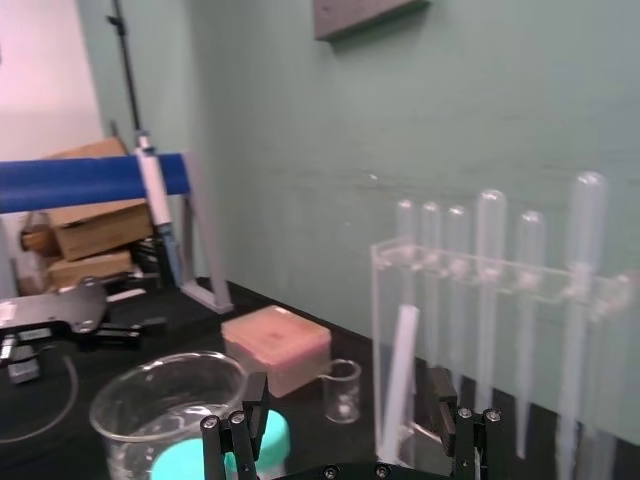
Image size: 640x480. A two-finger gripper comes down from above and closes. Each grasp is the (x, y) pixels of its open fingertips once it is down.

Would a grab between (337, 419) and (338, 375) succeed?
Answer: Yes

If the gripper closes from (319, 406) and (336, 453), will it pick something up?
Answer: No

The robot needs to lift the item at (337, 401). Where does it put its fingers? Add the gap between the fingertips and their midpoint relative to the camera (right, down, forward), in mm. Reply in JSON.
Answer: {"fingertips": [[311, 397], [371, 394]], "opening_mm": 60, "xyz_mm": [18, 151, 397]}

